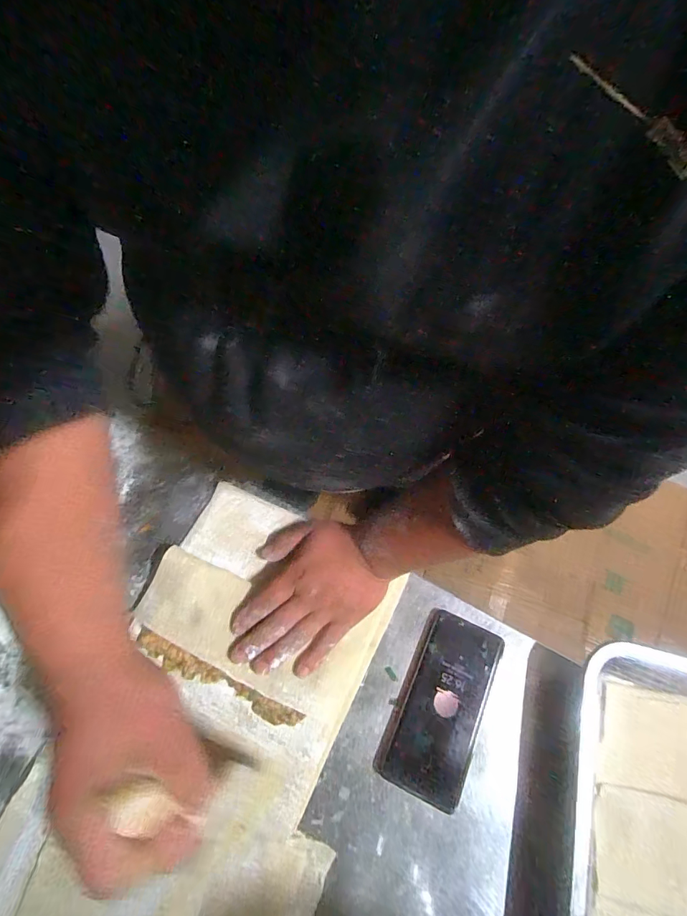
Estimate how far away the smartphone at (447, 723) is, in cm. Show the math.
Edges: (476, 624), (410, 794)
Real size across the line of sight ≈ 17.9 cm
Size in pixels = √((476 - 410)² + (794 - 624)²) = 182 px
Focal length ≈ 430 px
Distance from the camera = focal length × real size / size in pixels = 430 × 17.9 / 182 = 42.3 cm
